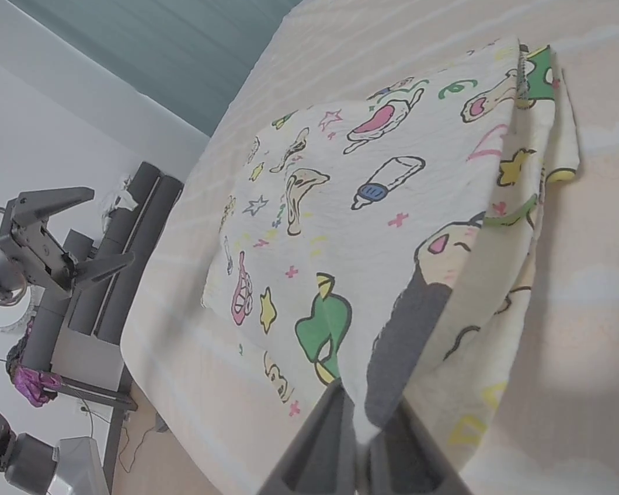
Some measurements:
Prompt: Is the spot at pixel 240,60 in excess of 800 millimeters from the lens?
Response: yes

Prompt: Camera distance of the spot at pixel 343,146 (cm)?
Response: Around 17.4 centimeters.

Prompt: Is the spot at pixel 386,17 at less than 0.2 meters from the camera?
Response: no

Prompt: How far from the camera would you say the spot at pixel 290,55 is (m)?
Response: About 0.642 meters from the camera.

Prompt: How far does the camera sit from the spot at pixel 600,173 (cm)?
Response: The depth is 9.6 centimeters.

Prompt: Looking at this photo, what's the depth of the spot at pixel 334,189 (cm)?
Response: The camera is 14.7 centimeters from the spot at pixel 334,189.

